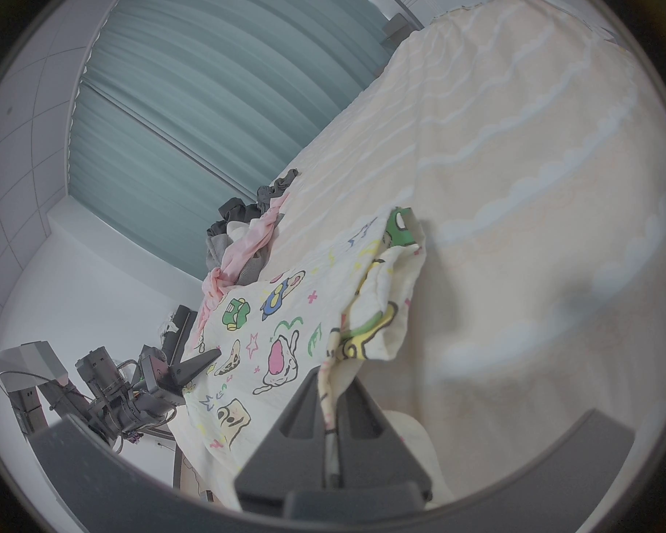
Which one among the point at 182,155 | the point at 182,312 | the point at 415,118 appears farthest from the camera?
the point at 182,312

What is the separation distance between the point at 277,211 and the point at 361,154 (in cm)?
26.2

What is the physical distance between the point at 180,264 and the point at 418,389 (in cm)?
285.5

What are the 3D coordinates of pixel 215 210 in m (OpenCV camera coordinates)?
(-1.119, -0.535, 1.580)

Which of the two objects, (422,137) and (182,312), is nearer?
(422,137)

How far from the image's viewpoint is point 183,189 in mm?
1375

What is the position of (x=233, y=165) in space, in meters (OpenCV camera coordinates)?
(-0.809, -0.829, 1.313)

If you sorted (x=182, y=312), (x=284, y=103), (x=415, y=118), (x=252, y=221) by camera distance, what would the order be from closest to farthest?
(x=415, y=118)
(x=252, y=221)
(x=284, y=103)
(x=182, y=312)

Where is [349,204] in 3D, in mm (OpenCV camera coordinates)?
(22, -80, 240)

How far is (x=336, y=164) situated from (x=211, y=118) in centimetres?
141.8

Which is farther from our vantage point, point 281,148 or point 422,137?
point 281,148

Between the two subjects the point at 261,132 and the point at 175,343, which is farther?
the point at 175,343

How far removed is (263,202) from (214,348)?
1.765ft

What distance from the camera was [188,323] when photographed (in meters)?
1.92

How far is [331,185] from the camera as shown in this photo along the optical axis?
334 millimetres

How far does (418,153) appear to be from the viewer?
18.1 cm

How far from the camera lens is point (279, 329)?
128 millimetres

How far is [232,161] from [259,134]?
320 millimetres

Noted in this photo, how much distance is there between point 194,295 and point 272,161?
2006mm

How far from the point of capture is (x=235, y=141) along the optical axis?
117.9cm

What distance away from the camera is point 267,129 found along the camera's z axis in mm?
1156

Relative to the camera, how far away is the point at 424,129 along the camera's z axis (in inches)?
7.69

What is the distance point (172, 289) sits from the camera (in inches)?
76.53
